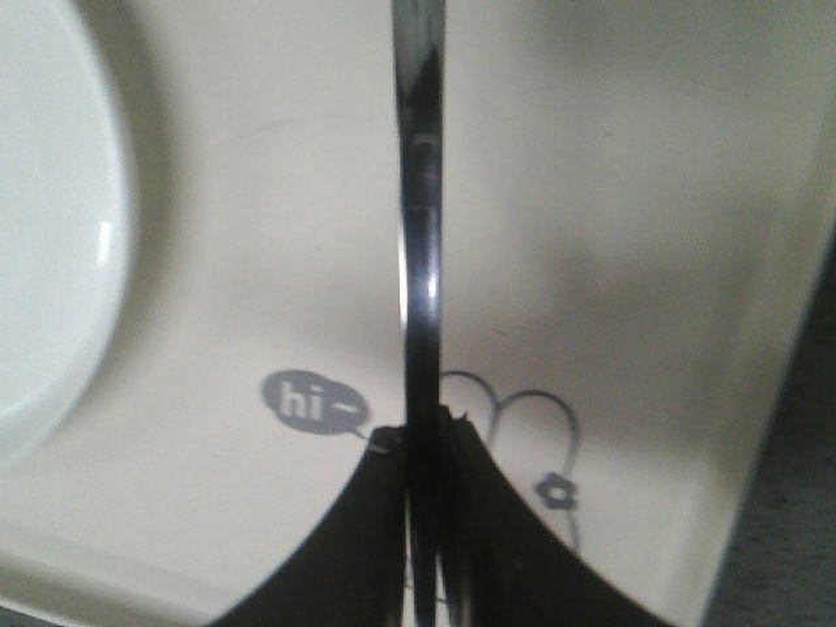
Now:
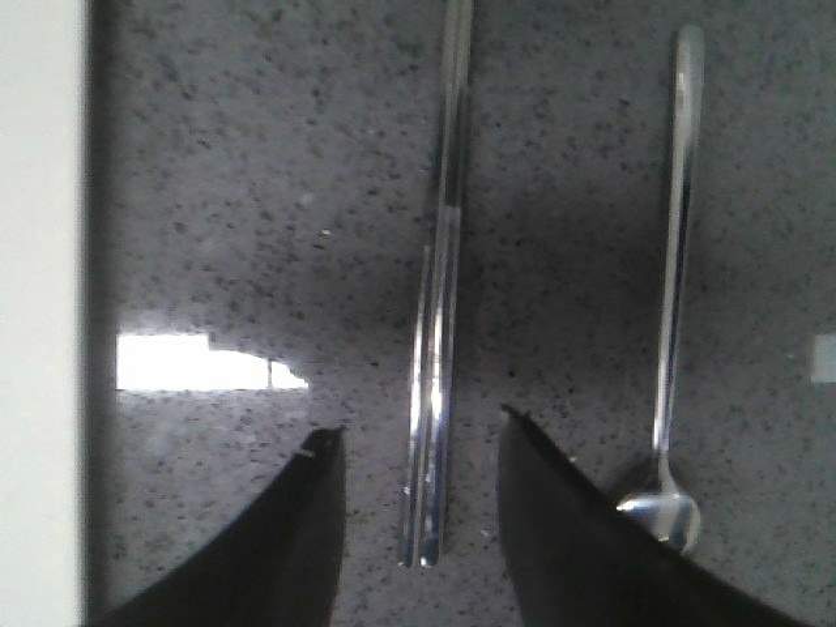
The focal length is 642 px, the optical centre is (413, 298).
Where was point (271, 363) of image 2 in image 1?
out of view
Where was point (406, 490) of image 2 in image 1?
out of view
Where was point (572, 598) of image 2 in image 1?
on the gripper
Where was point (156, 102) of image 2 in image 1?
out of view
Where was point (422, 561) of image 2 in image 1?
out of view
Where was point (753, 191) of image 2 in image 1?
out of view
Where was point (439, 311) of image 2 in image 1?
out of view
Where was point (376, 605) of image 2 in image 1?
out of view
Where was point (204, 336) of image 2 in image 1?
out of view
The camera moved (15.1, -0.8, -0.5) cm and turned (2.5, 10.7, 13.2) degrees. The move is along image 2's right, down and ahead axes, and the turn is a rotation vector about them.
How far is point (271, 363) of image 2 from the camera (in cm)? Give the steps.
Match in image 1: out of view, so can't triangulate
Depth: about 19.7 cm
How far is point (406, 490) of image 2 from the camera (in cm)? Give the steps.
Match in image 1: out of view, so can't triangulate
Depth: about 20.7 cm
